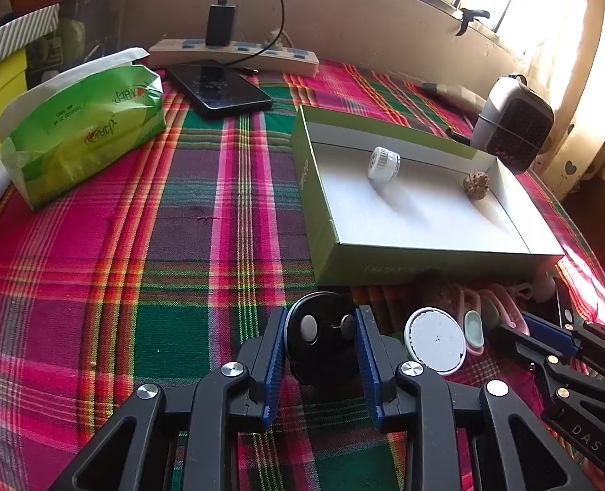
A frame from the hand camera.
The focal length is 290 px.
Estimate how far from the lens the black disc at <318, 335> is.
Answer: I'd say 4.2 in.
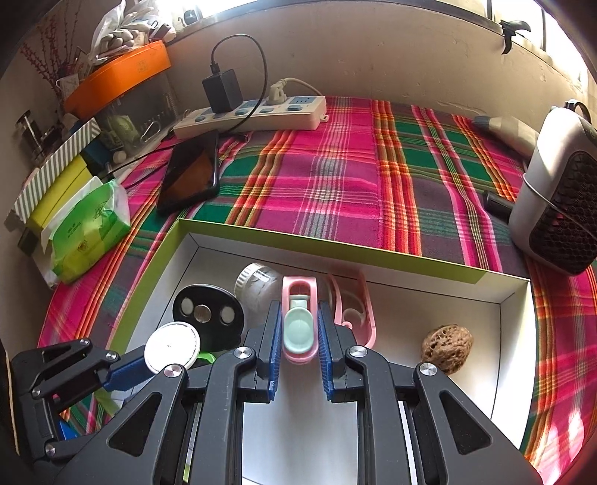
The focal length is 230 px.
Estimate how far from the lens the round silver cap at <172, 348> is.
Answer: I'd say 3.9 in.
